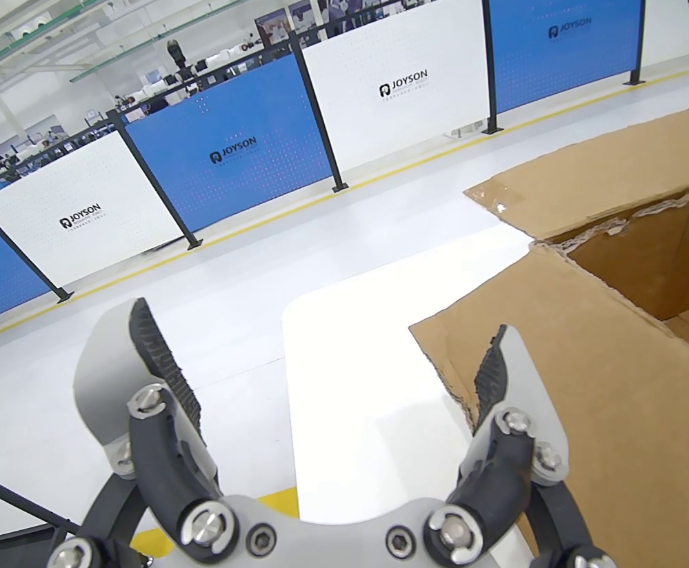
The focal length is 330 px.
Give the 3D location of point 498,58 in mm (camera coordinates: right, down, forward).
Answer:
(1174, -1725, 2619)

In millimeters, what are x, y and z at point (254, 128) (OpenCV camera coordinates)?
(-687, -1181, 2542)

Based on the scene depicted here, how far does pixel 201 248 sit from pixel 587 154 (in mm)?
2778

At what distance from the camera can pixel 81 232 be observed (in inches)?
101.04

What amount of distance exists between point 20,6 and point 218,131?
23.153ft

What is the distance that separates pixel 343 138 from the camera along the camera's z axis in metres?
2.71

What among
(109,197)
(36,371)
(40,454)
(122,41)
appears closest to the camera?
(40,454)

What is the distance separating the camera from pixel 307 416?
374mm

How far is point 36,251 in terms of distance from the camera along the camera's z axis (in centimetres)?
253.5

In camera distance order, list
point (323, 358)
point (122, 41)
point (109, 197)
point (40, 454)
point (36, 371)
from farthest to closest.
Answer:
point (122, 41), point (109, 197), point (36, 371), point (40, 454), point (323, 358)

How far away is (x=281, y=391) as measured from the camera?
4.419 ft

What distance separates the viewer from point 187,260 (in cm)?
259.5

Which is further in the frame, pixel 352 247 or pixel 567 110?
pixel 567 110

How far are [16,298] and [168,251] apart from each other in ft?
4.76

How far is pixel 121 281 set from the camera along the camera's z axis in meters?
2.67

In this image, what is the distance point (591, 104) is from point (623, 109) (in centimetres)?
31.4

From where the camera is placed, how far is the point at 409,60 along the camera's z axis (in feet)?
8.26

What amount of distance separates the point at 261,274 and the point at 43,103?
7325 mm

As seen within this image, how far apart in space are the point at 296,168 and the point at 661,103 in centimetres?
285.9

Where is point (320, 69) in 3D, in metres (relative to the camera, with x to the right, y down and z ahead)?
(-0.174, -1.537, 2.439)

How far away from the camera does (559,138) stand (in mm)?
2460

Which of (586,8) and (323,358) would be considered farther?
(586,8)

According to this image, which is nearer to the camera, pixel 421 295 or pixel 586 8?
pixel 421 295
